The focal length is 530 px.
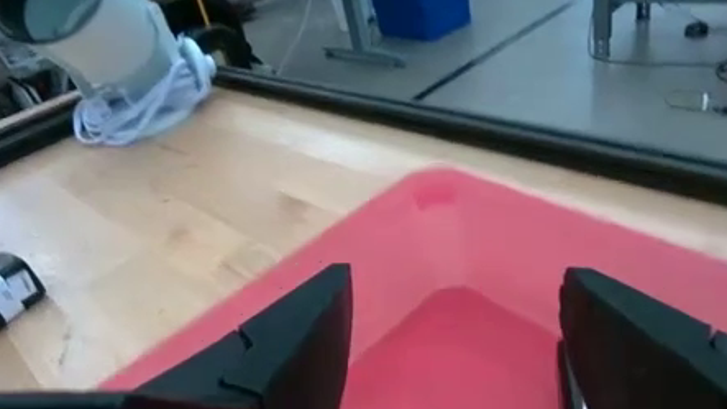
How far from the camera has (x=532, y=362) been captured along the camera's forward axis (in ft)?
0.756

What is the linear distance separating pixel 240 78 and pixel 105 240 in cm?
27.2

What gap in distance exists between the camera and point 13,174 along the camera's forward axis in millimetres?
554

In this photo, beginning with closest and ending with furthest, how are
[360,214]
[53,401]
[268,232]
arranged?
1. [53,401]
2. [360,214]
3. [268,232]

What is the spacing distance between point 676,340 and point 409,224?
0.191 meters

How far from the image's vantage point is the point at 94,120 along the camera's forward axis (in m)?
0.571

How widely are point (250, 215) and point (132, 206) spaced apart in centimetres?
11.8

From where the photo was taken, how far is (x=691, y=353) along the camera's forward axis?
64mm

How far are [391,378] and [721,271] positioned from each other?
14.2 cm

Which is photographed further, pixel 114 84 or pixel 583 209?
pixel 114 84

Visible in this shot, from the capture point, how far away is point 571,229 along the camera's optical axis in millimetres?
206

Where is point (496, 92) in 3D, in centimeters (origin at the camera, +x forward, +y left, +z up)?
(238.6, -61.5, 51.4)

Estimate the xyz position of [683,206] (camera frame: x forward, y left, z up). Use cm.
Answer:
(28.6, -18.2, -0.1)

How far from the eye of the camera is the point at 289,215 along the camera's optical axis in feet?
1.234

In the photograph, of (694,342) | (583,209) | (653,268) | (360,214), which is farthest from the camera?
(583,209)

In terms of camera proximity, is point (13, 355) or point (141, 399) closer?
point (141, 399)

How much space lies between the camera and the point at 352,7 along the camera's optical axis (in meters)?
3.073

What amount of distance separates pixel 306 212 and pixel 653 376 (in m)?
0.317

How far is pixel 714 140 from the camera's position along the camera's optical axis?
170.6 centimetres

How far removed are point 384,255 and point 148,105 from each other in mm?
393

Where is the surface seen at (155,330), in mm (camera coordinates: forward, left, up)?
(309, 117, -71)

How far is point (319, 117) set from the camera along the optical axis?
508 mm

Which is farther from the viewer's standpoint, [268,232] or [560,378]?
[268,232]
